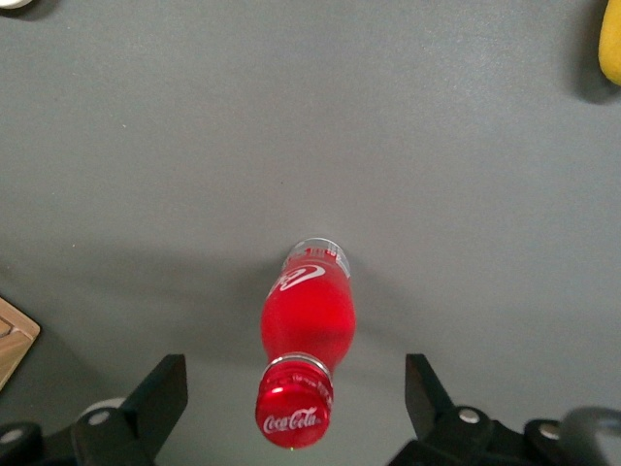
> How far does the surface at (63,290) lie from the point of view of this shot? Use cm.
It's roughly 32.5 cm from the lens.
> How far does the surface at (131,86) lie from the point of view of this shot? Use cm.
It's roughly 29.0 cm from the lens.
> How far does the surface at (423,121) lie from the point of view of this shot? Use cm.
It's roughly 28.5 cm from the lens.
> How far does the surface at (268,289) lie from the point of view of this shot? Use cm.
It's roughly 31.6 cm from the lens.
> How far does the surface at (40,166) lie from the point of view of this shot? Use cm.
It's roughly 30.5 cm from the lens.
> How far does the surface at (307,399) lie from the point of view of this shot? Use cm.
It's roughly 12.9 cm from the lens.
